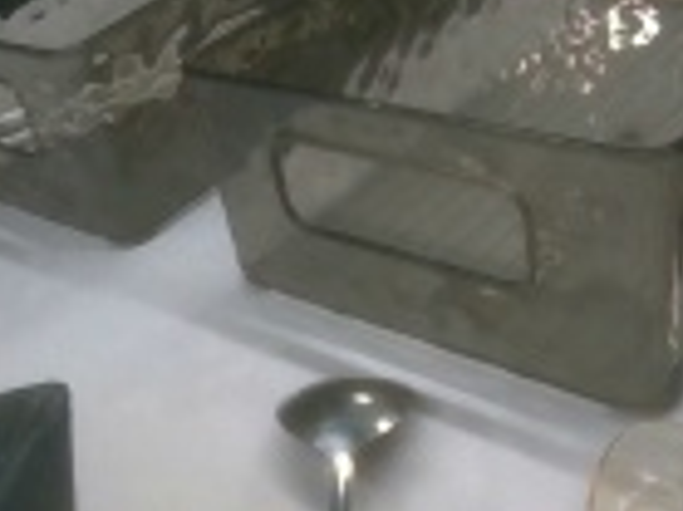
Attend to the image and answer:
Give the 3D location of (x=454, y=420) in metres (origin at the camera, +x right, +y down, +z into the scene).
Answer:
(0.030, 0.044, 0.285)

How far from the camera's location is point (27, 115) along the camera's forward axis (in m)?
0.382

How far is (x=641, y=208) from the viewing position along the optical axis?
24.1 cm

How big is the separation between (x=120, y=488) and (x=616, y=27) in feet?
1.005

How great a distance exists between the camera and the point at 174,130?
39.0 centimetres

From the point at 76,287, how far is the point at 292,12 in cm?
11.9

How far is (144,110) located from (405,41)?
99 millimetres

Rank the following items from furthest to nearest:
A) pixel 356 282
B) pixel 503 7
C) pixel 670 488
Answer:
1. pixel 503 7
2. pixel 356 282
3. pixel 670 488

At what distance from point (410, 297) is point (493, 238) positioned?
0.056 meters

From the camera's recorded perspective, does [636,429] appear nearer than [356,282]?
Yes

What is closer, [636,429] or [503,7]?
[636,429]

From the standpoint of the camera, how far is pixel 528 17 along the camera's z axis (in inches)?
18.22

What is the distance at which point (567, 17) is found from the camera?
1.591ft

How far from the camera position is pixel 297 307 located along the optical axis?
0.341 m

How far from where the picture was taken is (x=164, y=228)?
398 mm

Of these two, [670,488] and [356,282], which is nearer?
[670,488]

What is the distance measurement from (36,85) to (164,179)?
55 millimetres

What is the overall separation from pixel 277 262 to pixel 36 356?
0.085 meters

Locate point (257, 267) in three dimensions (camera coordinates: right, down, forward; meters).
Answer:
(-0.027, 0.005, 0.348)

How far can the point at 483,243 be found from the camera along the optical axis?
34.9cm

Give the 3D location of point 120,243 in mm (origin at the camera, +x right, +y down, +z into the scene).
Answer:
(-82, -4, 394)

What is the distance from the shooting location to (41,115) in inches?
14.85

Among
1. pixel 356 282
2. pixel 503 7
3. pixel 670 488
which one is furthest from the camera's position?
pixel 503 7
